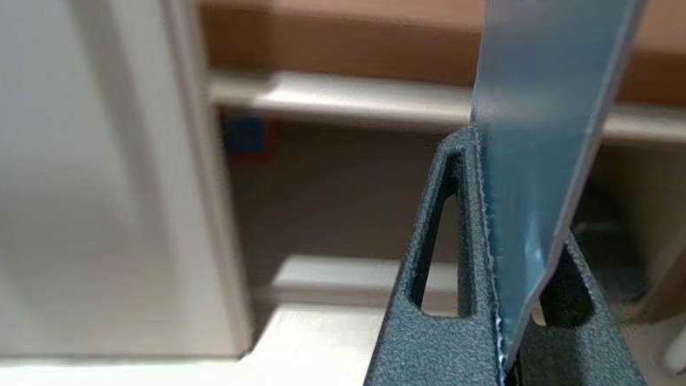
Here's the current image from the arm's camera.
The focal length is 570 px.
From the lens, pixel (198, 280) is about 0.743m away.
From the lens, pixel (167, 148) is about 0.589m away.
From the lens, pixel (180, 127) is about 0.568m away.
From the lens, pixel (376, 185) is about 1.046m away.
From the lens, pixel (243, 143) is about 1.051m away.
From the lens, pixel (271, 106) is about 0.655m away.
